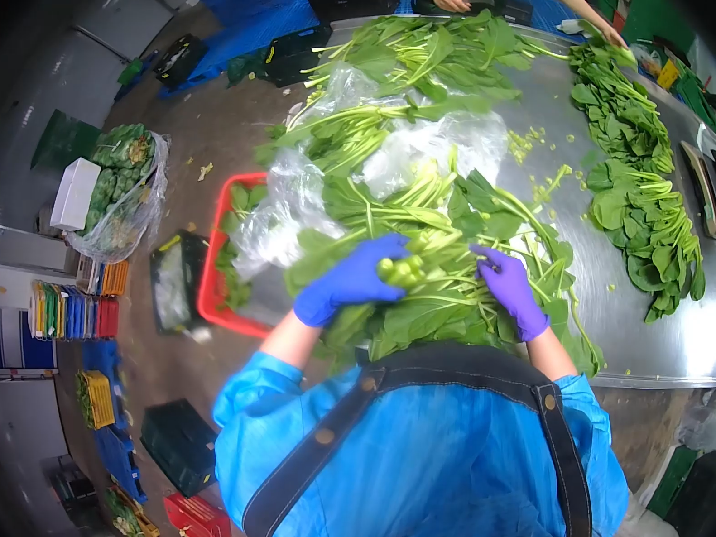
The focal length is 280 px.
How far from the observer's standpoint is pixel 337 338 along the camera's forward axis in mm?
423

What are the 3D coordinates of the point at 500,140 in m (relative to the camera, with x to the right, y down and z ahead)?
(0.314, -0.287, 0.515)

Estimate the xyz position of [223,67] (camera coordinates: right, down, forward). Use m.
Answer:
(-1.196, -1.850, 1.830)

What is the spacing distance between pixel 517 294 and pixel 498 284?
0.03m

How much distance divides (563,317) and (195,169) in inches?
91.77

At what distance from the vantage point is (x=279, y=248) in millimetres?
586

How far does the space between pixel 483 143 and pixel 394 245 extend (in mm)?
365

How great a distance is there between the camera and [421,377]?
0.806ft

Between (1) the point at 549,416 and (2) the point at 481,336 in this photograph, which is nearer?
(1) the point at 549,416

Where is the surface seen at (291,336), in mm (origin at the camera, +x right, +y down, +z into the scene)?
(-84, 86, 341)

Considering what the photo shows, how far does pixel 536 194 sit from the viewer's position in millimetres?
510

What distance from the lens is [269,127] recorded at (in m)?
1.59

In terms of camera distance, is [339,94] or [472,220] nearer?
[472,220]

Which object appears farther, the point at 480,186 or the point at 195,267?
the point at 195,267

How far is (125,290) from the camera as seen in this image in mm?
2033

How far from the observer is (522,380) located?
23.5cm

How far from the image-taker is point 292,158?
0.60m

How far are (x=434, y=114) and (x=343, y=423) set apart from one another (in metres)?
0.65

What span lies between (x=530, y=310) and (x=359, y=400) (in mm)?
283

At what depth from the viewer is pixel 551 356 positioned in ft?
1.07

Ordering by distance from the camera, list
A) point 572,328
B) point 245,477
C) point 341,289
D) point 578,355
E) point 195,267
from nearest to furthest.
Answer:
point 245,477 < point 341,289 < point 578,355 < point 572,328 < point 195,267

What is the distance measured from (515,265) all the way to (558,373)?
7.15 inches

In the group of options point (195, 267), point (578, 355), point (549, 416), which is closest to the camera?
point (549, 416)
